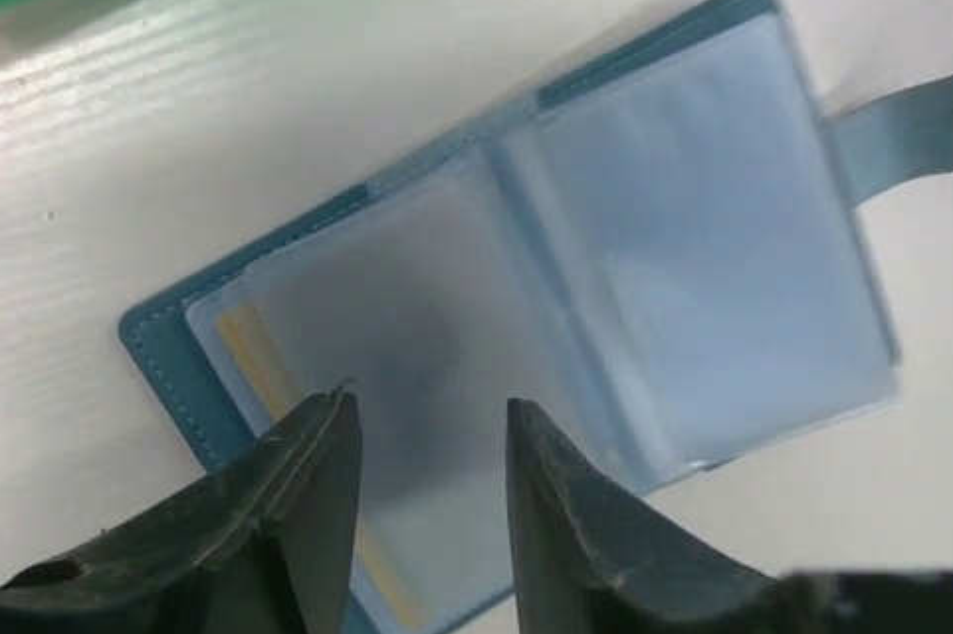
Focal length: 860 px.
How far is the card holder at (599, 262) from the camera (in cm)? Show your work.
Real span: about 9.7 cm
Edge pixels: (505, 104), (704, 466)
Span in the image = sqrt((704 - 505)^2 + (466 - 104)^2) = 413 px
Depth = focal length * real span / span in the image = 860 * 9.7 / 413 = 20.2 cm
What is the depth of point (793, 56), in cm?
18.3
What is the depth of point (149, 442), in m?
0.18
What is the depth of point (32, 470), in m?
0.17
